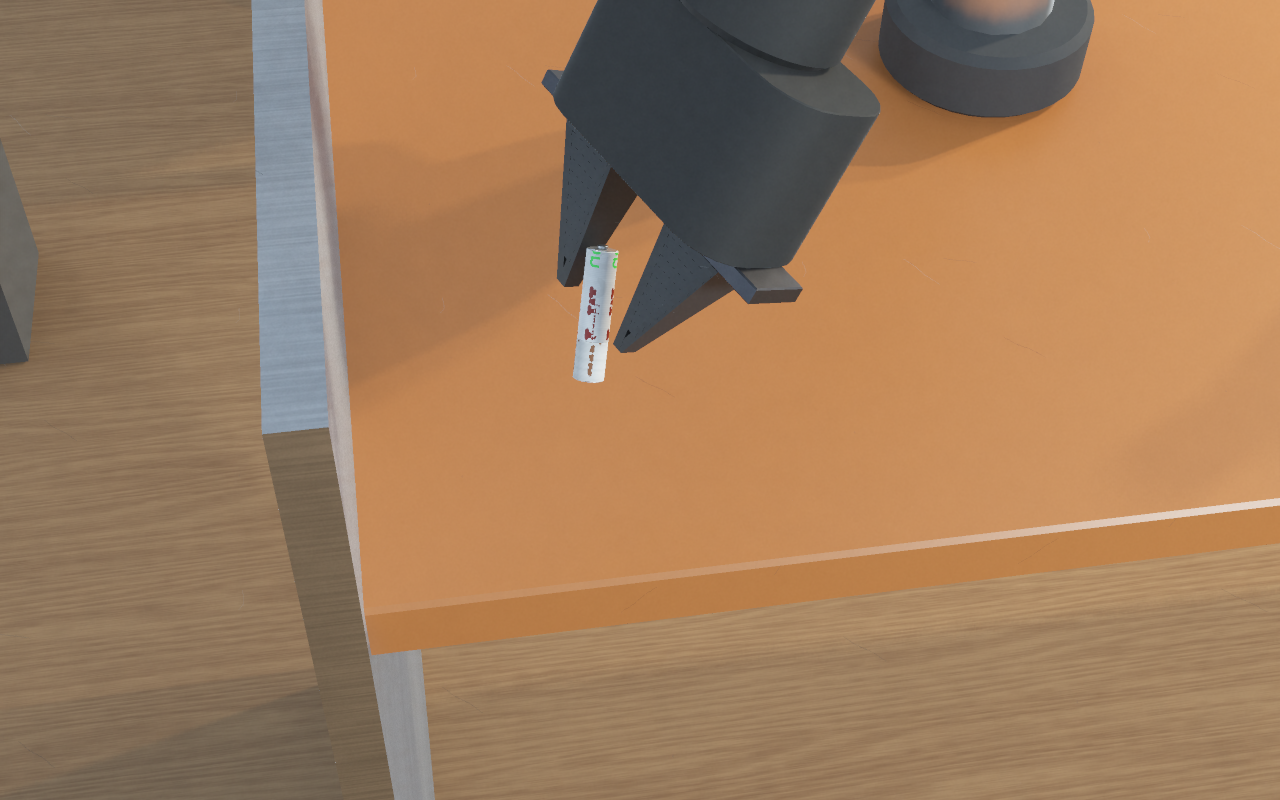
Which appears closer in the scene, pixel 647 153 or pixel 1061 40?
pixel 647 153

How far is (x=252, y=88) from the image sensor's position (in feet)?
6.89

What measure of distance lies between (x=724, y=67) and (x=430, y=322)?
255 mm

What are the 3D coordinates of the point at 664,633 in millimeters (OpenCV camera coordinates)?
(23, 216, 1596)

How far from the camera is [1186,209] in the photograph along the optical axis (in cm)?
76.5

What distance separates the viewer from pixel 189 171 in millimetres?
1999

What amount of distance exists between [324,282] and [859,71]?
339 millimetres

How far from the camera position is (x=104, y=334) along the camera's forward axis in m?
1.83

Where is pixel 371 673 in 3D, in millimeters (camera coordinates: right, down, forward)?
(-98, 100, 628)

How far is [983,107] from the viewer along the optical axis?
0.80 meters

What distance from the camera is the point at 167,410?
176.0 centimetres

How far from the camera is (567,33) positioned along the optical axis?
83.9 centimetres

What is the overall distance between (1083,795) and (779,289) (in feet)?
3.64

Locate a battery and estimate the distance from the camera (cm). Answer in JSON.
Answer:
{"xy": [595, 314], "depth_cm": 56.4}

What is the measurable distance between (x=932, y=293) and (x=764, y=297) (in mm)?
235

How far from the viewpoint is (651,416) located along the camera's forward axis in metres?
0.68

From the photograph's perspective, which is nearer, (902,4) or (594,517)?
(594,517)

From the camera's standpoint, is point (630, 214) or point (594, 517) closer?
point (594, 517)
